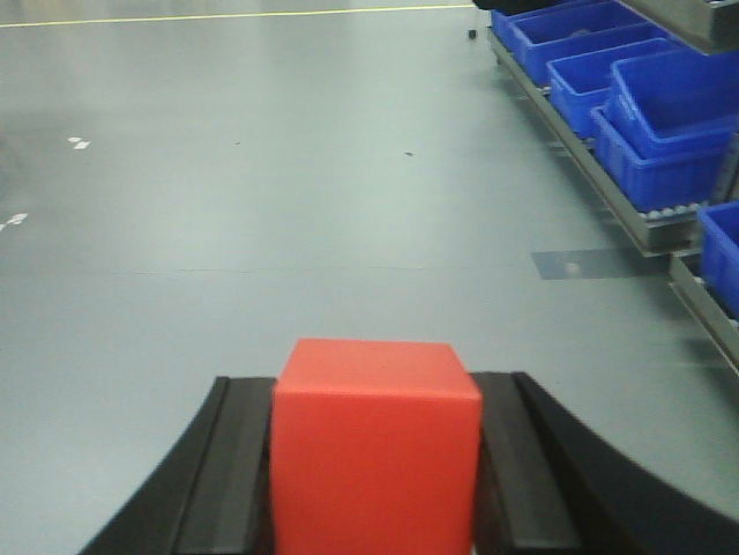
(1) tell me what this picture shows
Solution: a gripper with black fingers holds a bright red block above a smooth grey-green floor, with blue plastic bins on metal racks off to the right.
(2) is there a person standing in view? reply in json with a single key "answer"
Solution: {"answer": "no"}
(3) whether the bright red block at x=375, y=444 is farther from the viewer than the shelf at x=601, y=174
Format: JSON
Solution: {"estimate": false}
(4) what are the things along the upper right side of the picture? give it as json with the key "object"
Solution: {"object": "blue plastic bins"}
